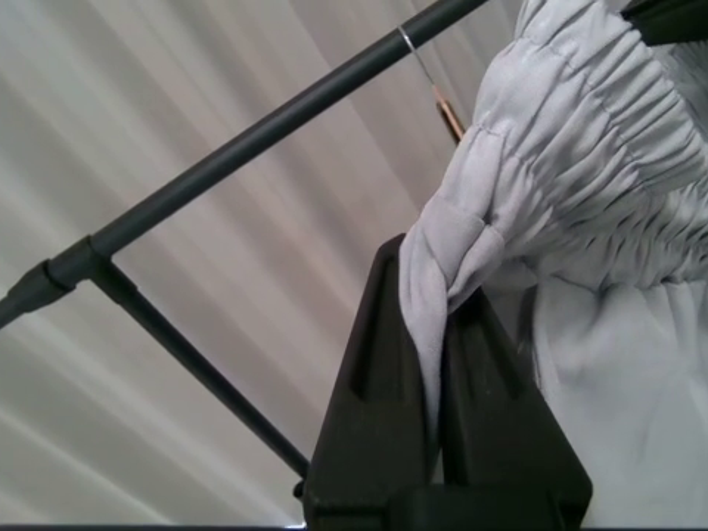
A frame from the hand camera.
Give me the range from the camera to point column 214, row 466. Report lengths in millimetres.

1310 millimetres

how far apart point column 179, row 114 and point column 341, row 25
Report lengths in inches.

14.3 inches

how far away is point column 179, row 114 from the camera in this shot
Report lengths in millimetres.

930 millimetres

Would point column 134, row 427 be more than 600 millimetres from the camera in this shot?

yes

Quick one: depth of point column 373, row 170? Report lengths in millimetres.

1112 millimetres

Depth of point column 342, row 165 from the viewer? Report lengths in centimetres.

109.6 centimetres

